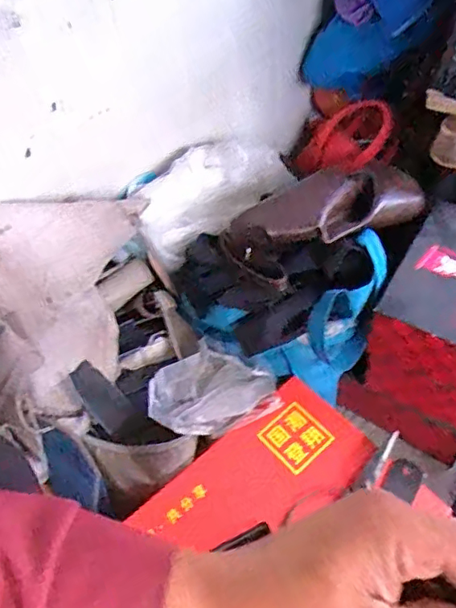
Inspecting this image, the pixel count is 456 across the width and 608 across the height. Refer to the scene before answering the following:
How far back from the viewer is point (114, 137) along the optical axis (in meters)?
0.66

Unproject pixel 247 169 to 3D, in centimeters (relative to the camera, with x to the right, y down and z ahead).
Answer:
(2.5, -17.5, 68.3)

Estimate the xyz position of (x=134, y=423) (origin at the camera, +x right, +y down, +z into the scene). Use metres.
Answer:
(-0.110, 0.140, 0.648)

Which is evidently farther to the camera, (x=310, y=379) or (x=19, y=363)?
(x=310, y=379)

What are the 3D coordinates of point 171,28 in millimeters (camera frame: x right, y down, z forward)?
(-70, -342, 636)

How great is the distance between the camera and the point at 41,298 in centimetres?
59.6

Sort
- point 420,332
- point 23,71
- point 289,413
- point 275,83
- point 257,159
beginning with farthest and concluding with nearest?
point 275,83, point 257,159, point 289,413, point 420,332, point 23,71

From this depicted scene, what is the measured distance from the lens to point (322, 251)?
591 mm

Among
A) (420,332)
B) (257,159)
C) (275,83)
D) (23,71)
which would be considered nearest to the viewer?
(23,71)

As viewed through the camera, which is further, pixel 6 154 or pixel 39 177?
pixel 39 177

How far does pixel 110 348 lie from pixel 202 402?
12.7 centimetres

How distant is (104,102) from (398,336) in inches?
16.75

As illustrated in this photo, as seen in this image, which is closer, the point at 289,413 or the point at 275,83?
the point at 289,413

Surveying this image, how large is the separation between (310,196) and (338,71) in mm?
307

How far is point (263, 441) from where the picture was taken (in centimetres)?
59.6

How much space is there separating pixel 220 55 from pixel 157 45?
109 millimetres

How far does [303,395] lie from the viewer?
25.04 inches

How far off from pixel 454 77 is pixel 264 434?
440mm

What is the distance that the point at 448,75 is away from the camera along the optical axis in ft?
1.90

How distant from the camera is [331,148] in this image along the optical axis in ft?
2.64

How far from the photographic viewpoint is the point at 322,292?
592mm

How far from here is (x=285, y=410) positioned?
0.61m

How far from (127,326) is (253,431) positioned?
20.3 cm
